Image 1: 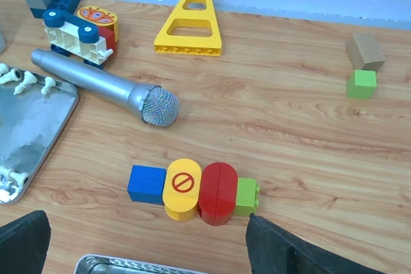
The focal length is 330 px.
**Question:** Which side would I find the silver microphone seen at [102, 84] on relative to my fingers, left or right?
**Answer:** Left

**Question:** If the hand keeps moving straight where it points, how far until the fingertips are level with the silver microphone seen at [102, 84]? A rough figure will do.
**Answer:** Around 28 cm

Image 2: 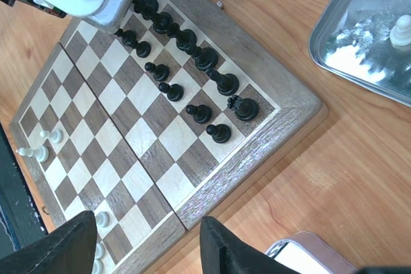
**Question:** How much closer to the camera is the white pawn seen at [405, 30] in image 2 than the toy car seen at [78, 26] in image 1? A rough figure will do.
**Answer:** 25 cm

